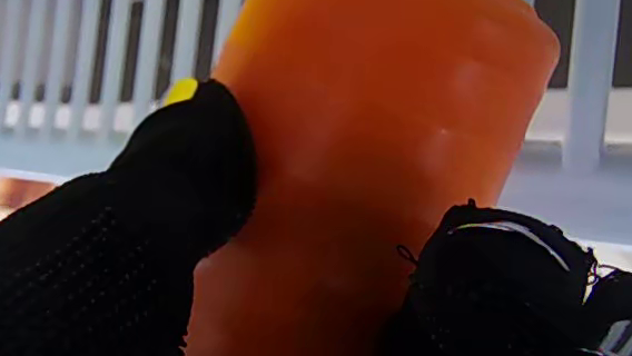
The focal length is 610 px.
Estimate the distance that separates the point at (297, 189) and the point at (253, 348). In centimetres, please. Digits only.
3.0
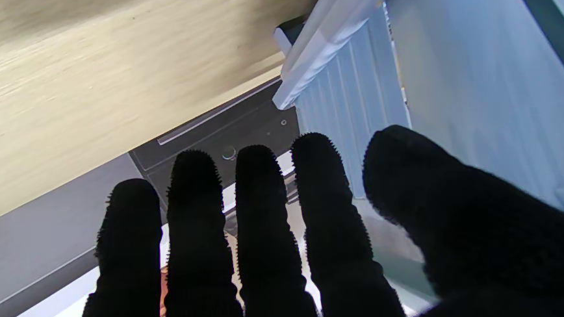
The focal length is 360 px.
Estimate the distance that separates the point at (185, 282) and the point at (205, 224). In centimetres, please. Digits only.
1.8
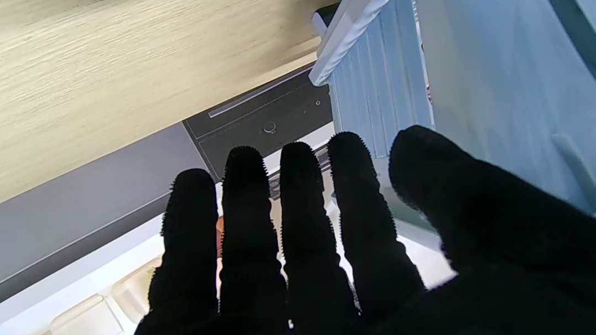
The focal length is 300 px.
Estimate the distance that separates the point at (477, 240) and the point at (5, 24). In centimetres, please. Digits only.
21.8
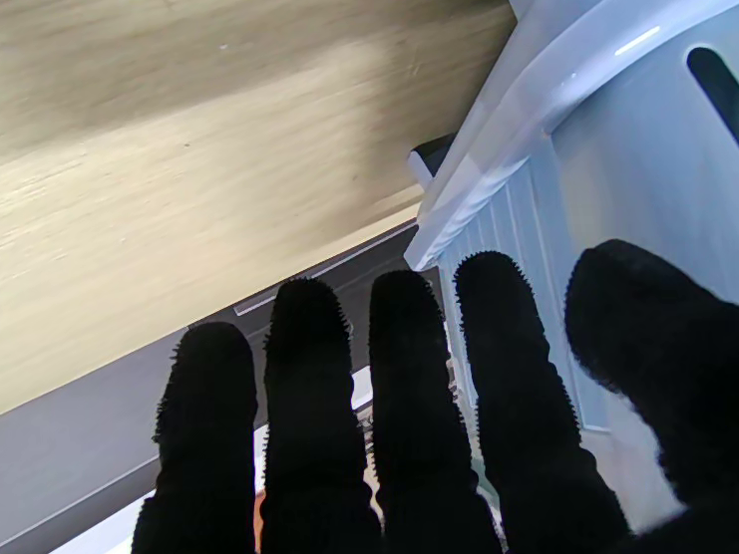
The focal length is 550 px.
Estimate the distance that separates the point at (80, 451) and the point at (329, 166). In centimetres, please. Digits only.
37.5
